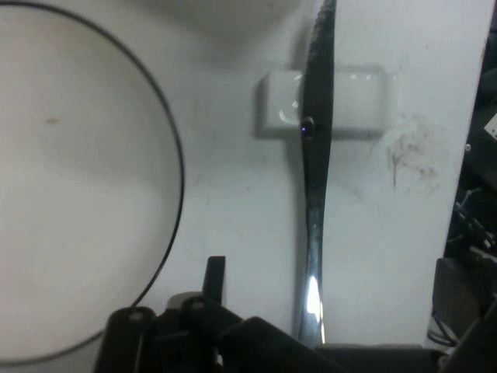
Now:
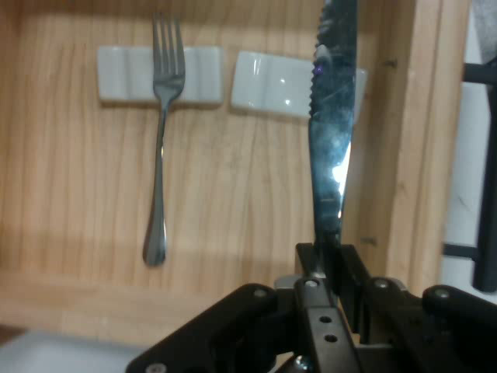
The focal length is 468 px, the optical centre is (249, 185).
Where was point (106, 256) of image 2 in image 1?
out of view
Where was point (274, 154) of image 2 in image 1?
out of view
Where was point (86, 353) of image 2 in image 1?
out of view
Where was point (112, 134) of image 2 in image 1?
out of view
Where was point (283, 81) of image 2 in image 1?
out of view
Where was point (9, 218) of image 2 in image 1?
out of view
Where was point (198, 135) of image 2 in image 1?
out of view
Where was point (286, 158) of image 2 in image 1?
out of view
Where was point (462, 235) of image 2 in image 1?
out of view
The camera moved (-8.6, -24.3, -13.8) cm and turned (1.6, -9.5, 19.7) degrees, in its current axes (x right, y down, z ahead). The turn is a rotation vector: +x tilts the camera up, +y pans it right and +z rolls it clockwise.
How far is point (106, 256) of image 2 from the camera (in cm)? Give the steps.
Same point in image 1: out of view, so can't triangulate
Estimated depth ≈ 41.5 cm
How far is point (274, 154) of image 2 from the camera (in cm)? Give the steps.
Same point in image 1: out of view, so can't triangulate
Estimated depth ≈ 39.6 cm
